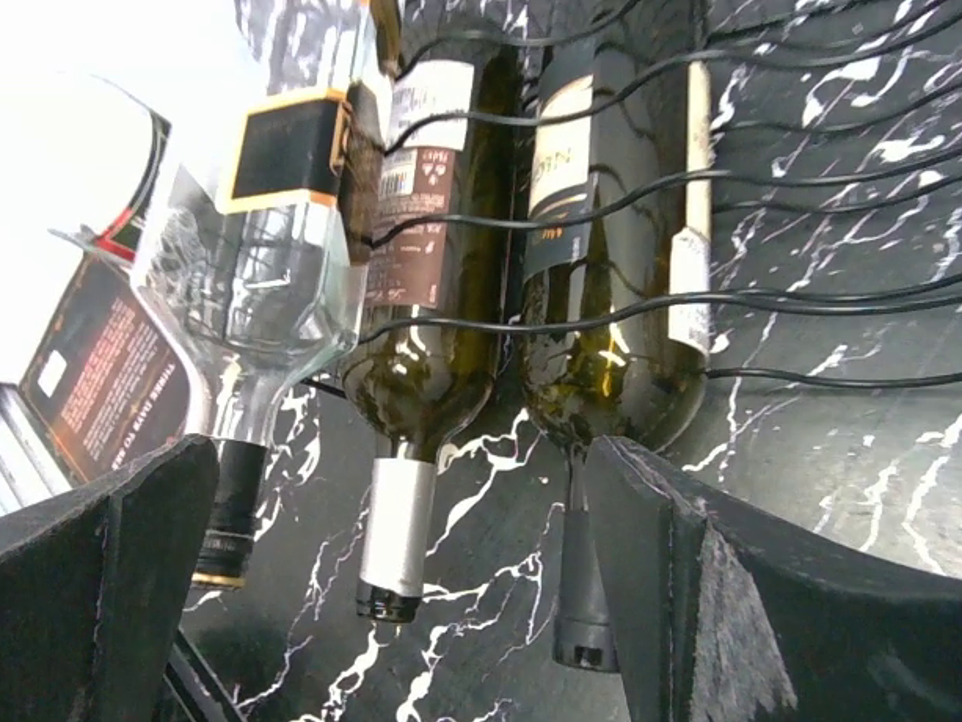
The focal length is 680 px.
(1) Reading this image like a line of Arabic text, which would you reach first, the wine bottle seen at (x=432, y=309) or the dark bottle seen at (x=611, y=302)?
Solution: the dark bottle
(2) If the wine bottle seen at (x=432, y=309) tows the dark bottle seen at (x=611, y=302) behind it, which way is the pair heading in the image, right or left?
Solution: left
